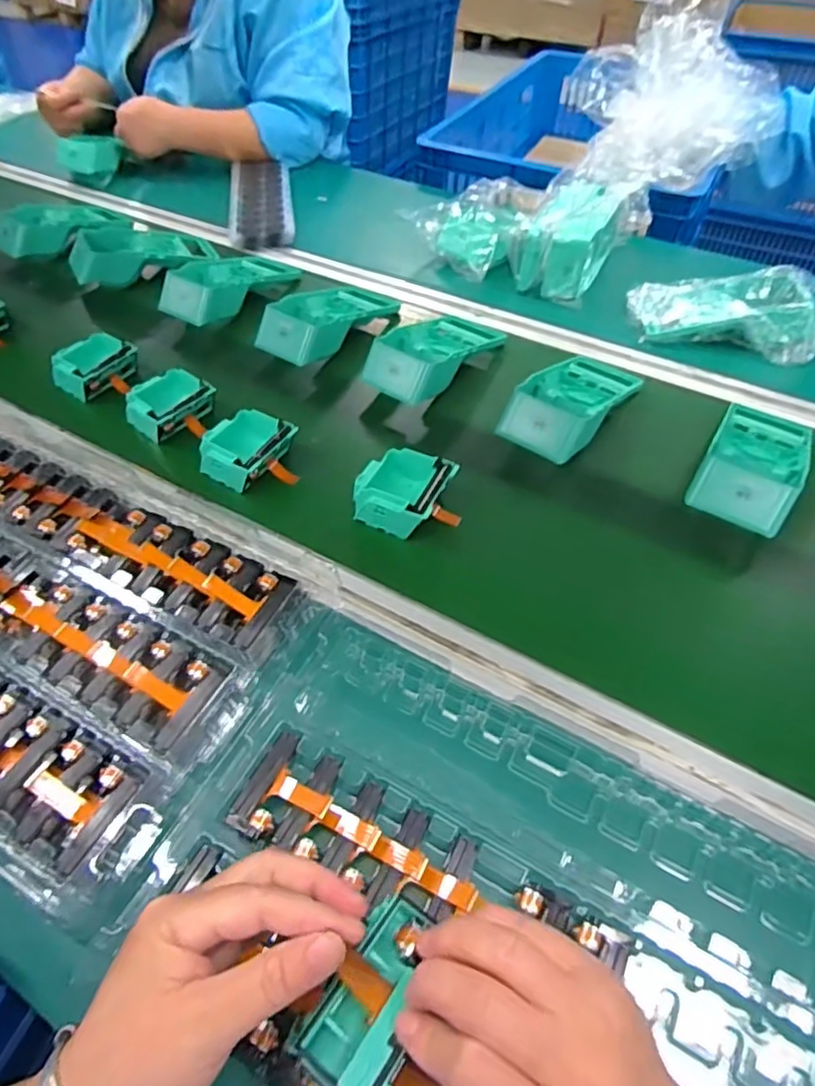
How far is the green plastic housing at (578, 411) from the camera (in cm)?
63.8
